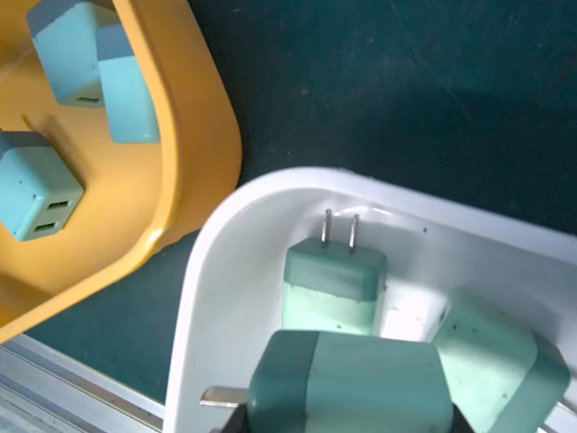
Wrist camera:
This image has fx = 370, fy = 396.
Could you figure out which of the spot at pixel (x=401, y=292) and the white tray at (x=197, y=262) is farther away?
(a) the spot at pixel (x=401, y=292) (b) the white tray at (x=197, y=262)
(a)

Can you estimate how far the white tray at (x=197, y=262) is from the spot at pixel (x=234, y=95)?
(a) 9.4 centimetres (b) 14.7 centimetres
(a)

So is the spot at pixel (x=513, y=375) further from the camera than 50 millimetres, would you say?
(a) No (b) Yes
(b)

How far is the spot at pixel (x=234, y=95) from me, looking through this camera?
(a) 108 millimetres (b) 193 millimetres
(b)

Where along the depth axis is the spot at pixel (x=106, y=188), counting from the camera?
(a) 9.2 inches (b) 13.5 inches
(a)

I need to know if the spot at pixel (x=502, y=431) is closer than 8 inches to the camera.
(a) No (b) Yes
(b)

